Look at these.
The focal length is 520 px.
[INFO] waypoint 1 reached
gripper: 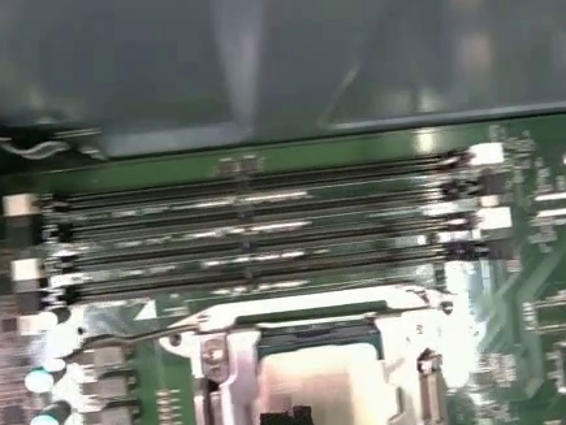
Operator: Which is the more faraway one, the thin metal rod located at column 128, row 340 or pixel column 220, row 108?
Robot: Of the pair the thin metal rod located at column 128, row 340 and pixel column 220, row 108, the one farther out is the thin metal rod located at column 128, row 340.
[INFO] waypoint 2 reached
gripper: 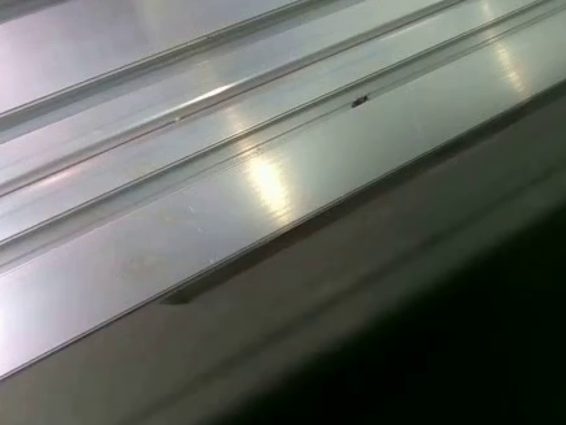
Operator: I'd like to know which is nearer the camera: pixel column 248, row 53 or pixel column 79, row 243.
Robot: Pixel column 248, row 53 and pixel column 79, row 243 differ in depth, and the closer of them is pixel column 79, row 243.
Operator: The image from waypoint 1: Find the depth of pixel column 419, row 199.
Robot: Relative to the camera, pixel column 419, row 199 sits at a depth of 0.179 meters.
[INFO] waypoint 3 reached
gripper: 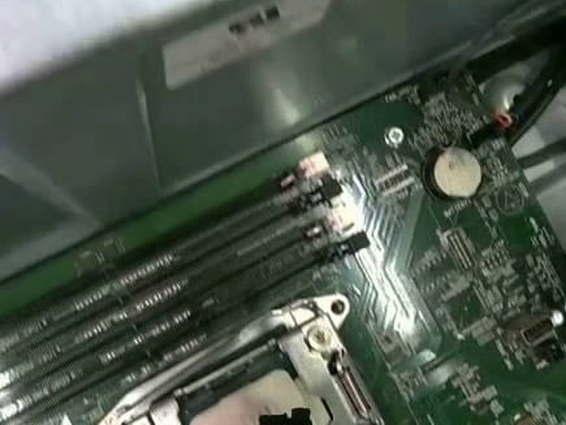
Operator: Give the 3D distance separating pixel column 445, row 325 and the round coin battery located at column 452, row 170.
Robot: The 3D distance between pixel column 445, row 325 and the round coin battery located at column 452, row 170 comes to 0.059 meters.
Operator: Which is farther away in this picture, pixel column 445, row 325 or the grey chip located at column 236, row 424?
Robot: From the camera's viewpoint, the farther of pixel column 445, row 325 and the grey chip located at column 236, row 424 is pixel column 445, row 325.
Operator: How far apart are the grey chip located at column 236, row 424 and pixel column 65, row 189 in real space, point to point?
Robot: The grey chip located at column 236, row 424 and pixel column 65, row 189 are 0.100 meters apart.
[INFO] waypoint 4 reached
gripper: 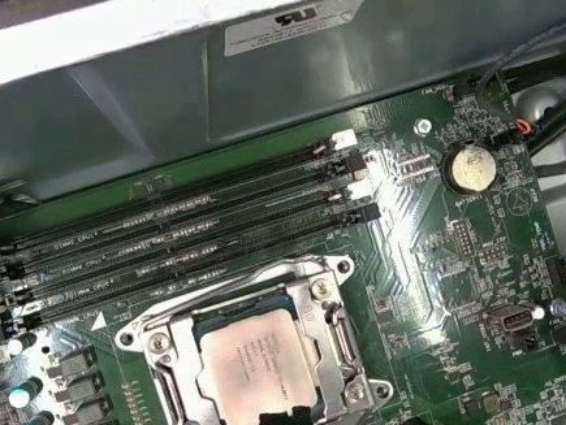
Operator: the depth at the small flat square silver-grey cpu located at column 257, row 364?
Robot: The picture puts the small flat square silver-grey cpu located at column 257, row 364 at a depth of 0.204 meters.
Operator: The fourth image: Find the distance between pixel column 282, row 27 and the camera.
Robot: Measured from the camera, pixel column 282, row 27 is 0.110 meters away.
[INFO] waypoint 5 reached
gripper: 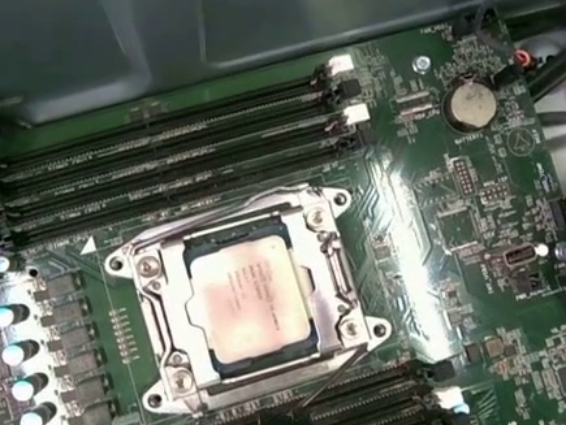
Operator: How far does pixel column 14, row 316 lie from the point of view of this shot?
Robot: Seen from the camera, pixel column 14, row 316 lies at a depth of 0.188 meters.
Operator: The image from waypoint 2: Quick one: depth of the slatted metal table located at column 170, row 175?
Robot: The slatted metal table located at column 170, row 175 appears at a camera distance of 0.188 meters.
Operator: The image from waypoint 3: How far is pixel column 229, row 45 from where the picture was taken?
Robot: Pixel column 229, row 45 is at a depth of 0.083 meters.
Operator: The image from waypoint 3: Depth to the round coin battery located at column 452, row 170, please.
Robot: The distance from the camera to the round coin battery located at column 452, row 170 is 0.202 meters.
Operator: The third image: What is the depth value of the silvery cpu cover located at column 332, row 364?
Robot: The range from the camera to the silvery cpu cover located at column 332, row 364 is 0.182 meters.
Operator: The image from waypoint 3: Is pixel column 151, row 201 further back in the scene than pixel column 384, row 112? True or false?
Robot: False
